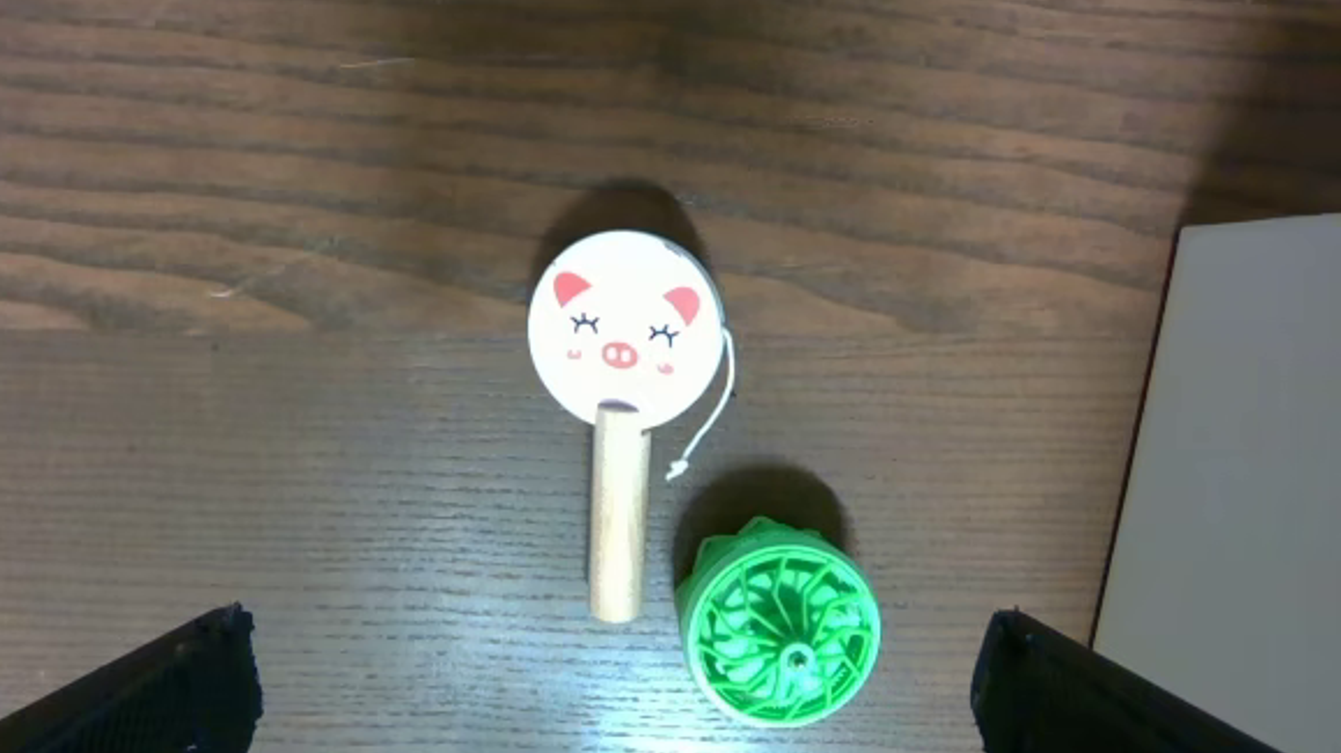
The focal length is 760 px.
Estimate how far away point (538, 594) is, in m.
0.216
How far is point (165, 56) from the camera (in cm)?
19.4
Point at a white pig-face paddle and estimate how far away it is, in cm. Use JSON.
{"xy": [628, 337], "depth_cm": 18.8}
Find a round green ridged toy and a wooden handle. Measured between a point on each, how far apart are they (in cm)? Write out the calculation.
Round green ridged toy: at (777, 605), depth ≈ 19.0 cm
Wooden handle: at (624, 441), depth ≈ 19.1 cm
Difference across the image ≈ 5.7 cm
Depth difference = 19.1 - 19.0 = 0.1 cm
Distance = √(difference across the image² + depth difference²) = √(5.7² + 0.1²) = 5.7 cm
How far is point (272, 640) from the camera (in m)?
0.216
